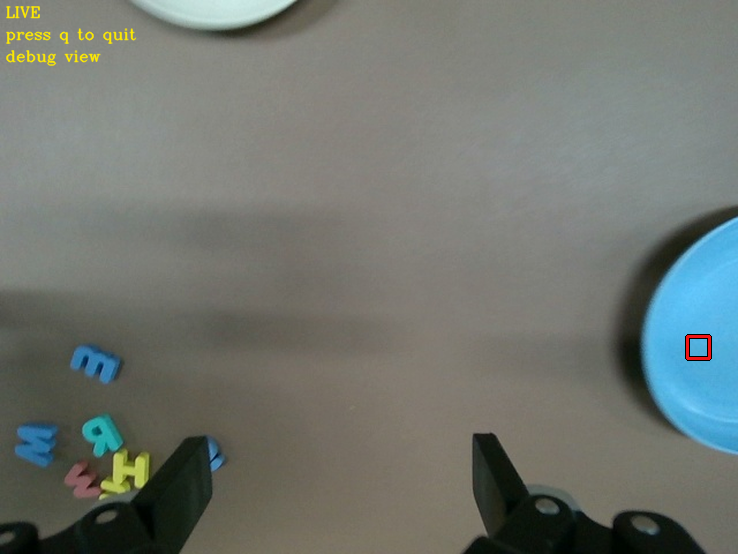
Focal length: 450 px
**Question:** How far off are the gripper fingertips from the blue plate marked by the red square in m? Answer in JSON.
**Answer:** {"result_m": 0.326}

